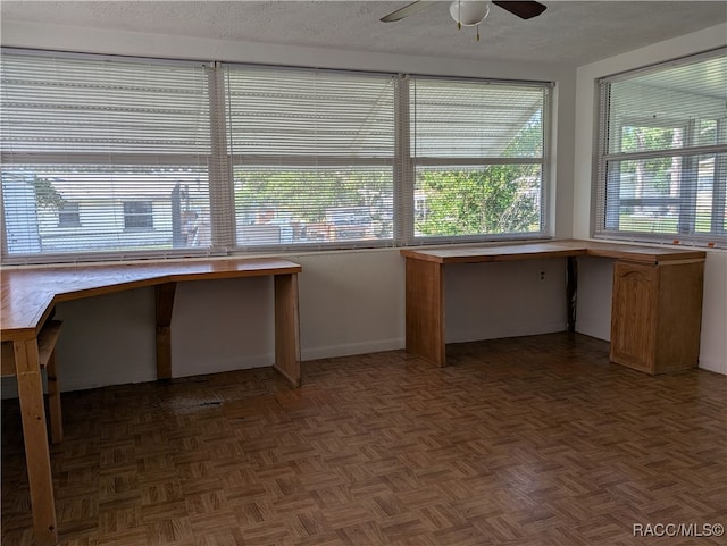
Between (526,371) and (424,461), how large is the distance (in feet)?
5.61

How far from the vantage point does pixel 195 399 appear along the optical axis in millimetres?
3938

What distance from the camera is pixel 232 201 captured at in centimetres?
450

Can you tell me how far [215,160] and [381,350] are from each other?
2000mm

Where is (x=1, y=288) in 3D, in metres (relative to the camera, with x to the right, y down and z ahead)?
(-1.88, 0.08, 3.16)

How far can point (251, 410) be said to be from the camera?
372 cm

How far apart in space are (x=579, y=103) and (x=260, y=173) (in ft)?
9.65

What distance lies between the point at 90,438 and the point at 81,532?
0.99m

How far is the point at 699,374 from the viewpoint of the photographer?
4.29 meters

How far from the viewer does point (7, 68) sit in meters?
3.84

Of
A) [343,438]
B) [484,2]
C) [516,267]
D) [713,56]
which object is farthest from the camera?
[516,267]

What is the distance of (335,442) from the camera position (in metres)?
3.23

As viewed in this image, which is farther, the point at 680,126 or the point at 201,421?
the point at 680,126

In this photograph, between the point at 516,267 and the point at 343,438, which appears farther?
the point at 516,267

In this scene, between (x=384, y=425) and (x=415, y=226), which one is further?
(x=415, y=226)

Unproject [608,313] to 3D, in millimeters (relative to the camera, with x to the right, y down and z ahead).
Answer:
(2115, 353, 5258)

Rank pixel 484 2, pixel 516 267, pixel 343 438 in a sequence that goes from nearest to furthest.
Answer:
pixel 484 2
pixel 343 438
pixel 516 267

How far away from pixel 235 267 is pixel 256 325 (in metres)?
0.75

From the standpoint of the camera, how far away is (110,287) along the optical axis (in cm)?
331

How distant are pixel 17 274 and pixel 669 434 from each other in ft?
12.8

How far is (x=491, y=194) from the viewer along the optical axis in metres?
5.32

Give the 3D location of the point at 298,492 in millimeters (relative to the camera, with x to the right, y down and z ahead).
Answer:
(-289, 971, 2695)

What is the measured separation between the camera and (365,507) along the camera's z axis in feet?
8.38
